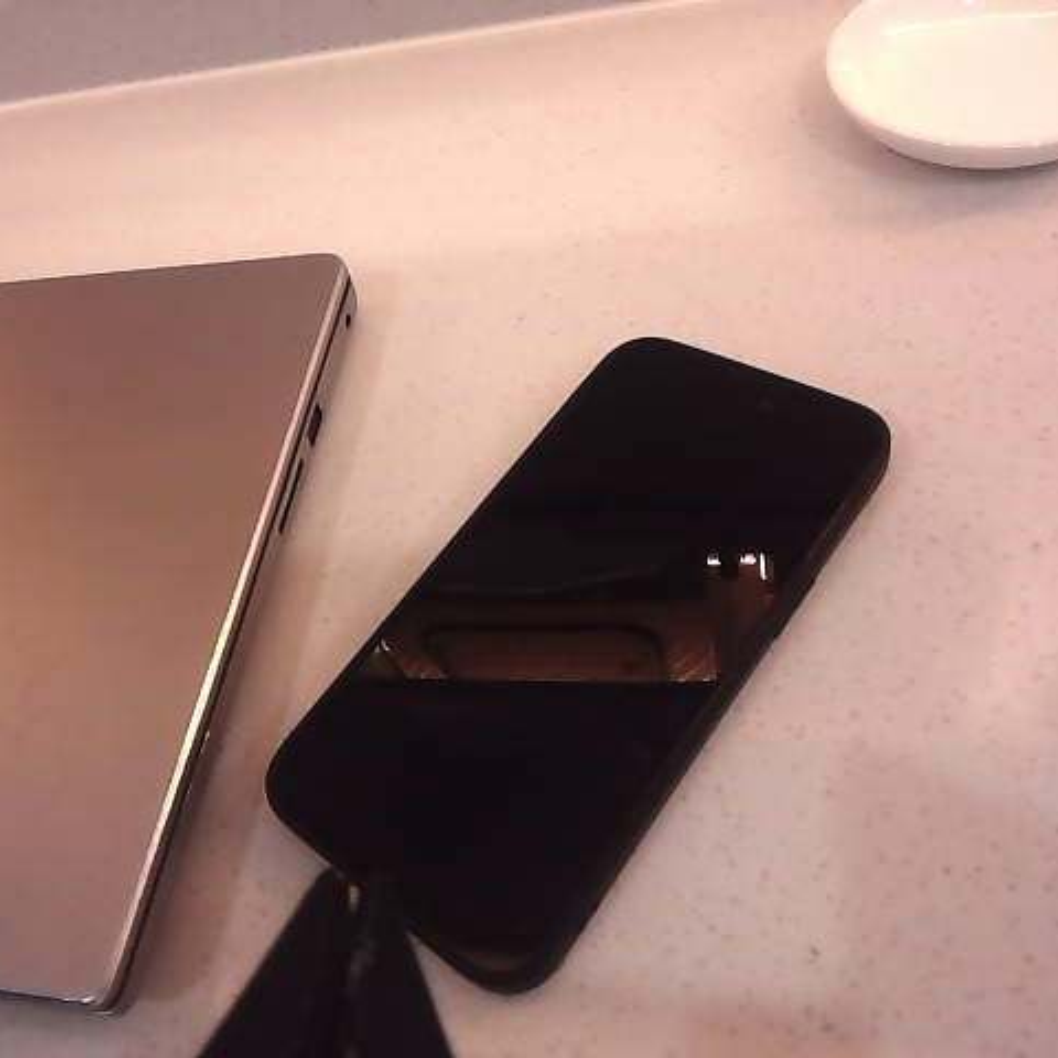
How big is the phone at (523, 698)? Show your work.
Physical size ≈ 16.1 cm
Endpoints: (395, 892), (745, 367)
Size in pixels = √((745 - 395)² + (892 - 367)²) = 631 px
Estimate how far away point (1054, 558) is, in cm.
23.1
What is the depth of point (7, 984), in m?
0.208
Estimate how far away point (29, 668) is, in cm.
25.6
